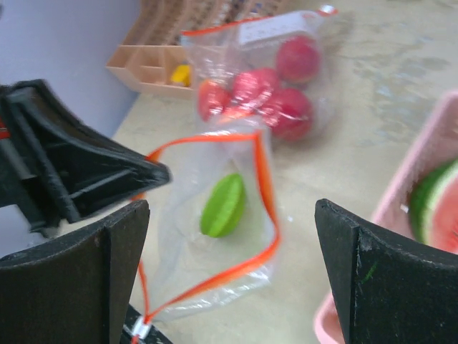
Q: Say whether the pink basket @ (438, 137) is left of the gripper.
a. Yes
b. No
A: b
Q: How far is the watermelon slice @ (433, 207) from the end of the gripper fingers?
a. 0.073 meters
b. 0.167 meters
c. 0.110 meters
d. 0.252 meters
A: d
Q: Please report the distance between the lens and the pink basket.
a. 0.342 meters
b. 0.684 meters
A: a
